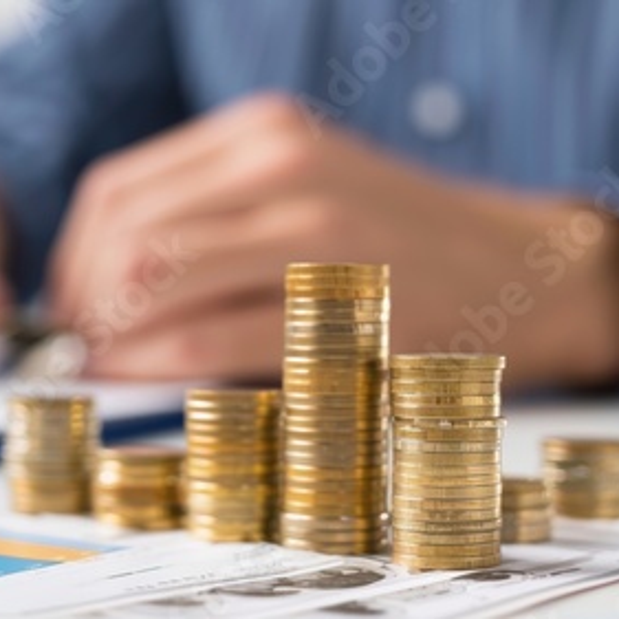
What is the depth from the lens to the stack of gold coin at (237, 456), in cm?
54.3
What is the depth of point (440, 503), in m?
0.508
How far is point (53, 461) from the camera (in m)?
0.602
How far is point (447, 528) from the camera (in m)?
0.506
